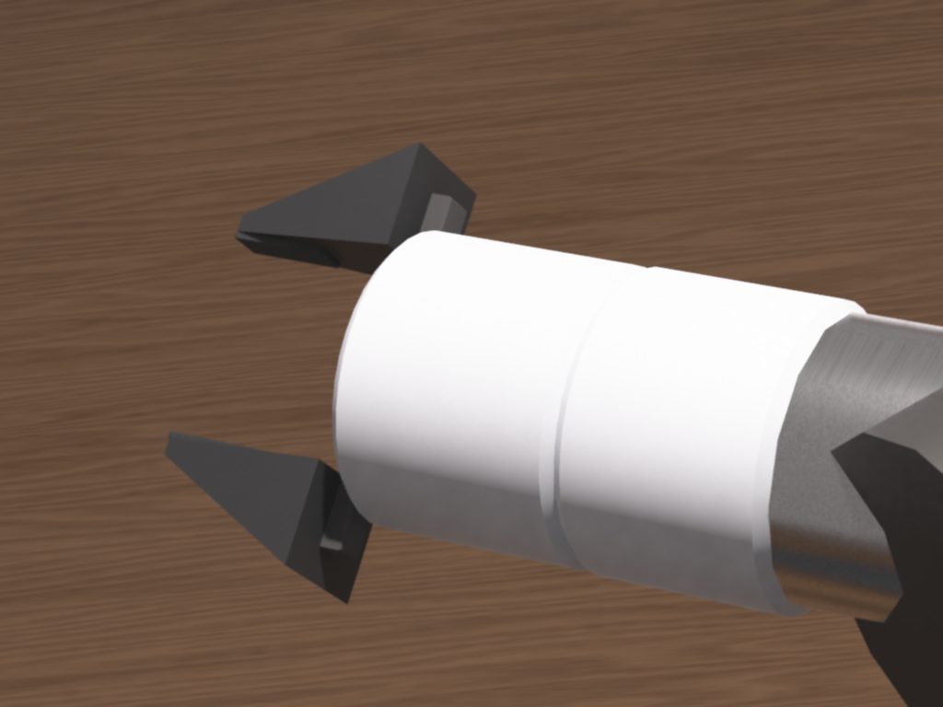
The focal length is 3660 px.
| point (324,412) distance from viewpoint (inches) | 96.2 |
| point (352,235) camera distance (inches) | 35.5 |
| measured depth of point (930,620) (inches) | 31.7 |
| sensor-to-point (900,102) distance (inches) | 103.1 |
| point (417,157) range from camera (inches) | 35.4 |
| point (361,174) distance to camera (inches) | 35.7 |
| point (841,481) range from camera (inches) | 31.9 |
